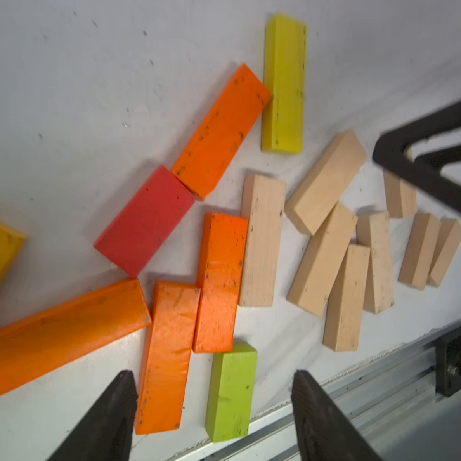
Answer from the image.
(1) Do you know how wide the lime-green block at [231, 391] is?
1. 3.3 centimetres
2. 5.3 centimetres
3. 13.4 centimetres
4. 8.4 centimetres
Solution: 1
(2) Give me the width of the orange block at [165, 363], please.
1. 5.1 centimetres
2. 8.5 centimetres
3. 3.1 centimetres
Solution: 3
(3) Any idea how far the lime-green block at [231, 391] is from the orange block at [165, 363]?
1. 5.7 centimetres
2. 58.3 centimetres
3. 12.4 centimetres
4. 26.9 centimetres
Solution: 1
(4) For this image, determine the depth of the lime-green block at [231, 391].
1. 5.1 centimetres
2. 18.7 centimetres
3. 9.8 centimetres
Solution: 2
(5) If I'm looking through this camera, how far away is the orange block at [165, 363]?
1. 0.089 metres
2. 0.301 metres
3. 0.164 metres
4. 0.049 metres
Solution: 3
